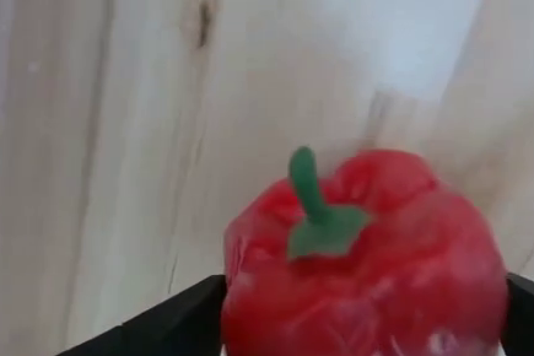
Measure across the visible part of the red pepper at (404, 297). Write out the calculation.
Actual span ≈ 6.2 cm
Edges: (227, 290), (505, 302)
Span in pixels = √((505 − 227)² + (302 − 290)²) = 278 px
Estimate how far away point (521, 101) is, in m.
0.128
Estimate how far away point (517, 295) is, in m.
0.093
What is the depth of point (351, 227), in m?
0.091
